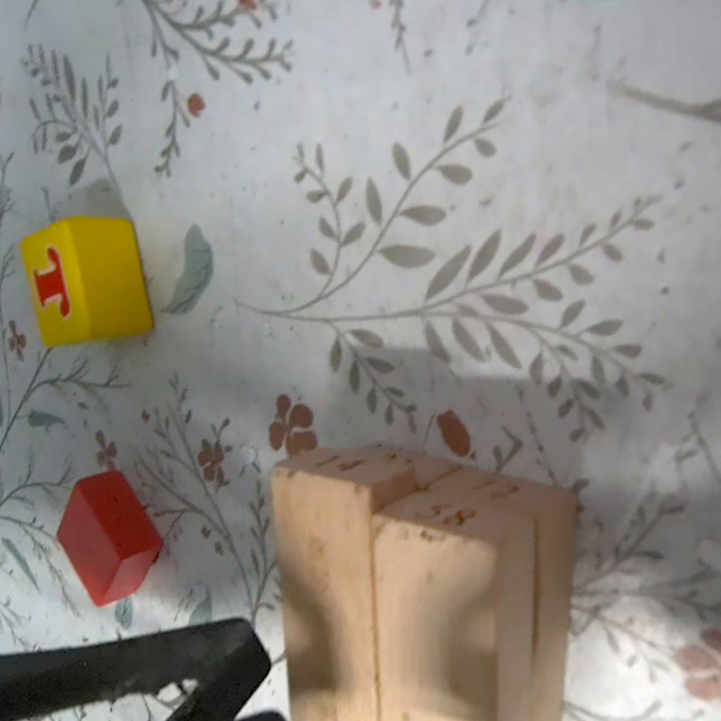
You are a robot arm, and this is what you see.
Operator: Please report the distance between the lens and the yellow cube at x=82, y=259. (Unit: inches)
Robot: 6.6 inches, roughly.
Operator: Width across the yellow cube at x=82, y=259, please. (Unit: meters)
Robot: I'd estimate 0.032 meters.
